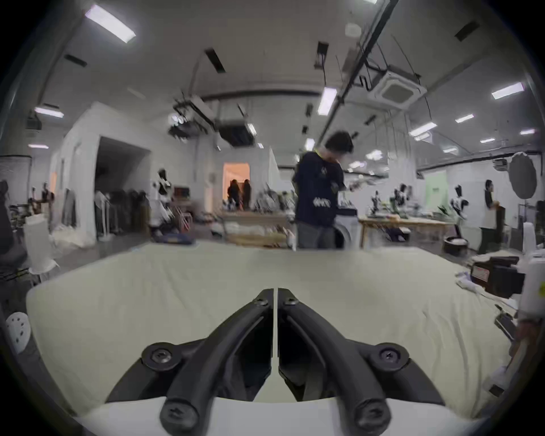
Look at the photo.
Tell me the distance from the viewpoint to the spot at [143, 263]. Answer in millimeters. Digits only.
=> 624
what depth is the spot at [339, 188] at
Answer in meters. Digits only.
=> 1.340
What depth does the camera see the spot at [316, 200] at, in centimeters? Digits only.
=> 131.6
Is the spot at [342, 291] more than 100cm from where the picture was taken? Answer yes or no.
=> No.
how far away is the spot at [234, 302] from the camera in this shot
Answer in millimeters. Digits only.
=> 470
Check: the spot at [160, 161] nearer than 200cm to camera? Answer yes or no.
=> No.
